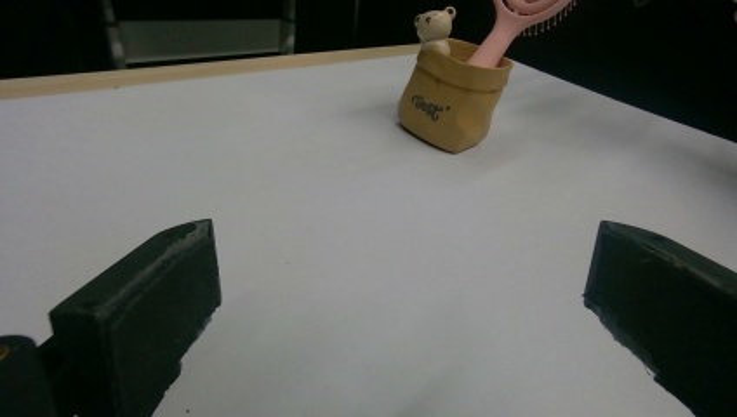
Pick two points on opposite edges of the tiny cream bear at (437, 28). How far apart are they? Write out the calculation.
Real size ≈ 3.1 cm
Endpoints: (414, 24), (451, 31)
Apparent size = √((451 - 414)² + (31 - 24)²) = 38 px
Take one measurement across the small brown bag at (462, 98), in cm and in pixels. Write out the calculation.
Real size ≈ 7.6 cm
Endpoints: (411, 78), (493, 111)
Apparent size = √((493 - 411)² + (111 - 78)²) = 88 px
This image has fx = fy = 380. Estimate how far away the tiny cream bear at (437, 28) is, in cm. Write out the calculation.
Distance from the camera = focal length × real size / apparent size = 380 × 3.1 / 38 = 31.0 cm
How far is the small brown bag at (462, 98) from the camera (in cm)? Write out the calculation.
Distance from the camera = focal length × real size / apparent size = 380 × 7.6 / 88 = 32.8 cm
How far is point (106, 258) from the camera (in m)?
0.184
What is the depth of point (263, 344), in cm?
16.2
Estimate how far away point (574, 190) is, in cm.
32.5
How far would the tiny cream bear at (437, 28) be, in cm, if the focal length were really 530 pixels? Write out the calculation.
Distance from the camera = focal length × real size / apparent size = 530 × 3.1 / 38 = 43.2 cm
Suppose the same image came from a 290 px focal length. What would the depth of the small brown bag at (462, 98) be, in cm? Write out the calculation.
Distance from the camera = focal length × real size / apparent size = 290 × 7.6 / 88 = 25.0 cm
